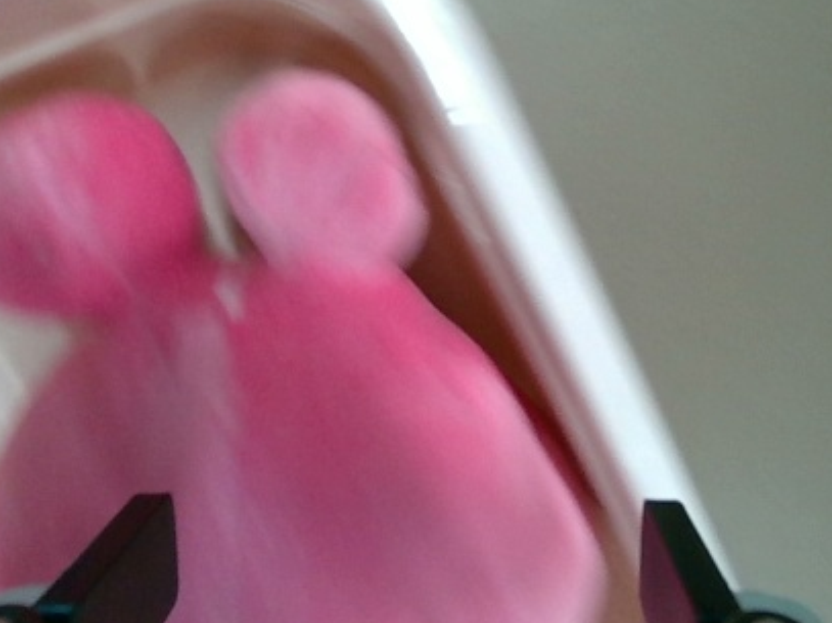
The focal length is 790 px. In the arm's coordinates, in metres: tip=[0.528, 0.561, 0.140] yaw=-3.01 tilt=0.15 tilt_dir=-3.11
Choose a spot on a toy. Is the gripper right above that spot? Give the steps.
Toy: at (389, 556)
Going straight down, the gripper lands at: (403, 454)
Offset right in the image ≈ -0.005 m
Offset up in the image ≈ -0.023 m
Image right, in the arm's axes = (cos(yaw), sin(yaw)) = (cos(-3.01), sin(-3.01)) = (-0.991, -0.131)
Image up, in the arm's axes = (-sin(yaw), cos(yaw)) = (0.131, -0.991)
Move = offset right × image right + offset up × image up = -0.005 × (-0.991, -0.131) + (-0.023) × (0.131, -0.991) = (0.002, 0.023) m
Target = tip + move = (0.528, 0.561) + (0.002, 0.023) = (0.530, 0.584) m
Distance to move = √(0.002² + 0.023²) = 0.023 m
Lined up (within 0.02 m)? 0.023 ≥ 0.02, so no
